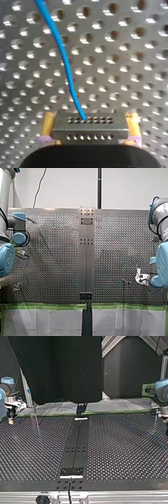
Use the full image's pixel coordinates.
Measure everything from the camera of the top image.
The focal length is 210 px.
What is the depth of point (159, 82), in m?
0.184
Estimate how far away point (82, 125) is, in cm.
11.6
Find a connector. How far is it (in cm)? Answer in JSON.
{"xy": [89, 134], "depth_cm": 11.4}
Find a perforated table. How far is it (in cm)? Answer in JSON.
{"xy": [166, 70], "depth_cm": 17.7}
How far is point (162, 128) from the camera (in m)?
0.216
